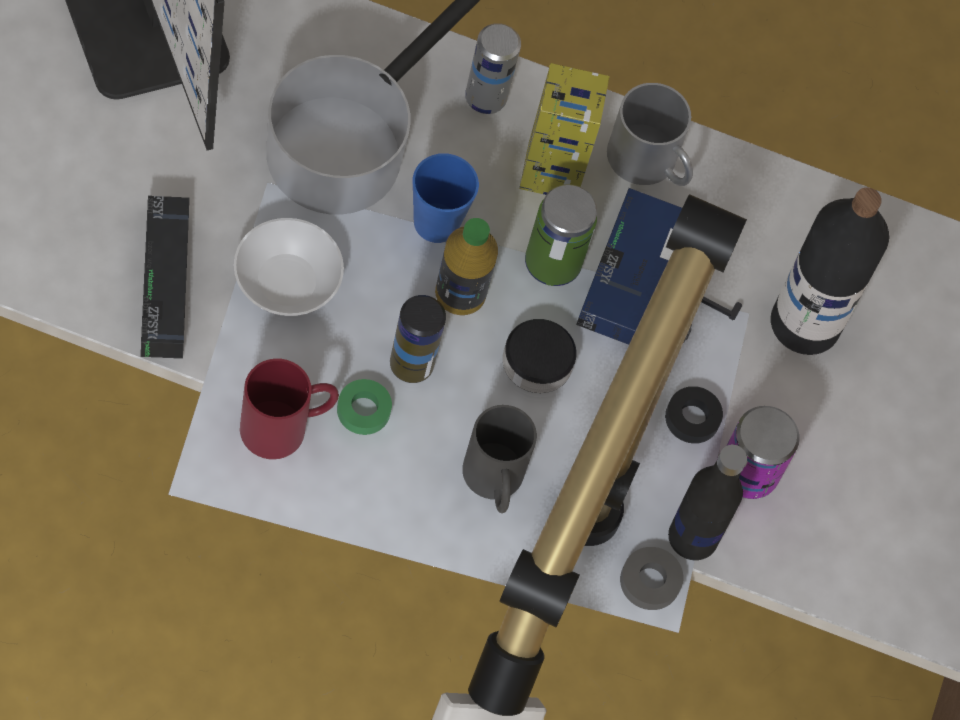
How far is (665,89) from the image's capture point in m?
3.468

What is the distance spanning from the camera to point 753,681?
3.917 metres

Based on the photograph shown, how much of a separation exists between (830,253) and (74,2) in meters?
0.996

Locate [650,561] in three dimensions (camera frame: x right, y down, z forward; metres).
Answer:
(0.196, 0.232, 3.277)

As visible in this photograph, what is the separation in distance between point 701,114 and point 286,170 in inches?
42.52

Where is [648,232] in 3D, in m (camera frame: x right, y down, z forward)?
(0.204, -0.154, 3.441)

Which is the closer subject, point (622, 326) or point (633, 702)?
point (622, 326)

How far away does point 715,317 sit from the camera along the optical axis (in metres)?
3.447

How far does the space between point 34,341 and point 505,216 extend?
2.821ft

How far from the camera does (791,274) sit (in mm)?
3352

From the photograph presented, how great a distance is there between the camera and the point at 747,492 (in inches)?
131.03

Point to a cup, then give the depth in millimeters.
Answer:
(442,195), 3449 millimeters

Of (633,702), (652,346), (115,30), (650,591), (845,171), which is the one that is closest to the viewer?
(652,346)

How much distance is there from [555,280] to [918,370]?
45.5 centimetres

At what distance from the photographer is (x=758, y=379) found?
341.8cm

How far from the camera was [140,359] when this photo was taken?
3.332 metres

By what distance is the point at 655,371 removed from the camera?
9.394 ft
